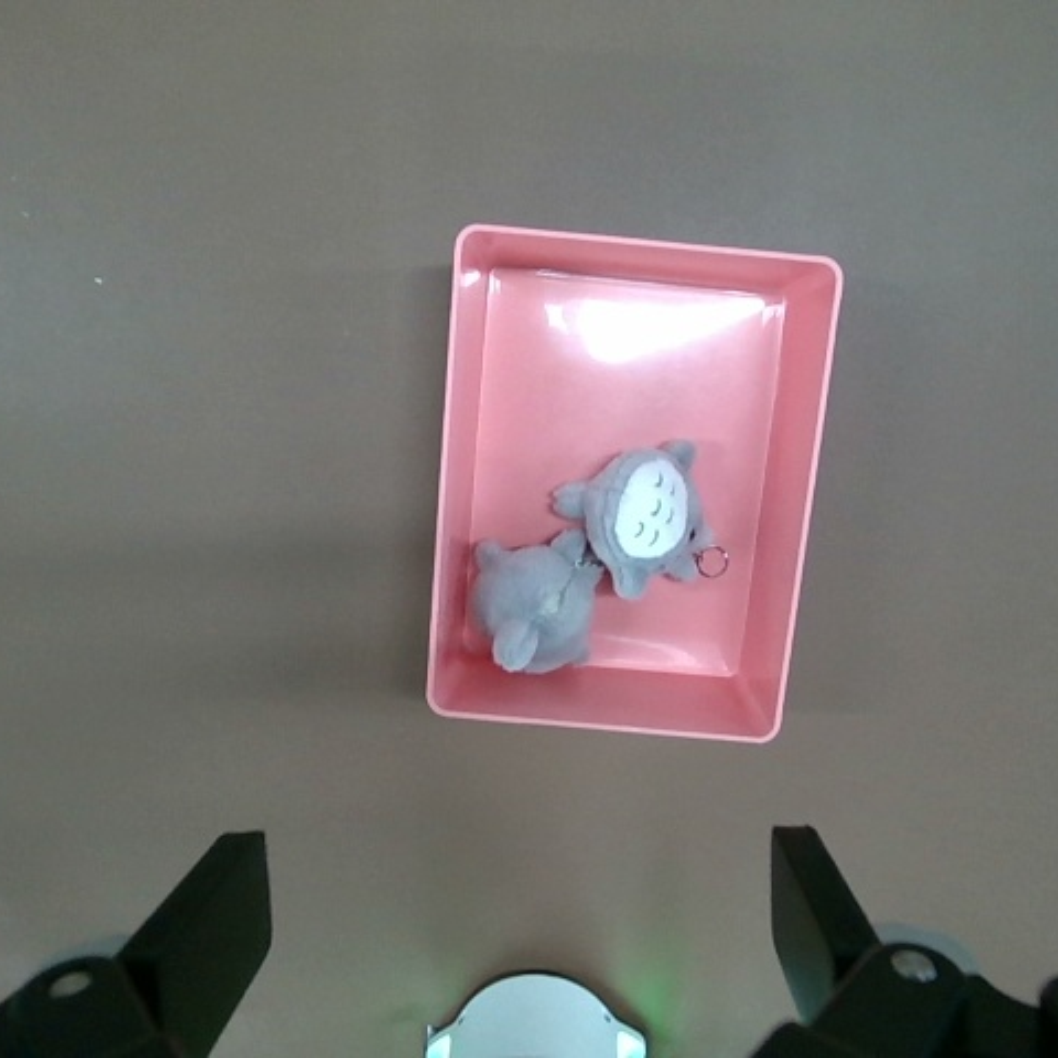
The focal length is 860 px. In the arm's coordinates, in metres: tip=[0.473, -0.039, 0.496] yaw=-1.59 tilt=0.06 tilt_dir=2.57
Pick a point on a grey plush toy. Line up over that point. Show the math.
Grey plush toy: at (534, 594)
Where the gripper would land: (575, 504)
Gap right in the image ≈ -0.029 m
Gap up in the image ≈ -0.058 m
Image right, in the arm's axes = (cos(yaw), sin(yaw)) = (cos(-1.59), sin(-1.59)) = (-0.019, -1.000)
Image up, in the arm's axes = (-sin(yaw), cos(yaw)) = (1.000, -0.019)
Move = gap right × image right + gap up × image up = -0.029 × (-0.019, -1.000) + (-0.058) × (1.000, -0.019) = (-0.057, 0.030) m
New position = tip + move = (0.473, -0.039) + (-0.057, 0.030) = (0.416, -0.009) m
Length of the move = √((-0.057)² + 0.030²) = 0.064 m
Lined up before the move (within 0.02 m)? 0.064 ≥ 0.02, so no
